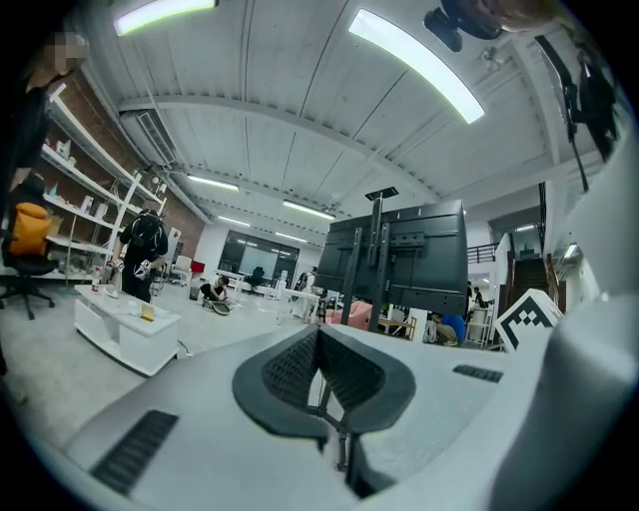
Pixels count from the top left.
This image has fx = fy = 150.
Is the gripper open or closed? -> The gripper looks closed, with its finger tips together.
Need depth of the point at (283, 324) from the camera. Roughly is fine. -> 10 ft.
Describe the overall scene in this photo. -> A wide fisheye view shows a large, bright indoor workspace with a ribbed white ceiling and long strip lights. The back of a big black screen on a stand is near the middle, with white shelves and a low white table to the left and stairs to the right. Several people are around the room, and the gripper's dark fingers are in the foreground.
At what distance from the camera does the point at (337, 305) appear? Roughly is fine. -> 13 ft.
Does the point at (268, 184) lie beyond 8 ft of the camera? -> Yes.
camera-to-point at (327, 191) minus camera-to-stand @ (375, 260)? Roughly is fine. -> 7 ft.
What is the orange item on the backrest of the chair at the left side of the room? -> An orange bag or backpack
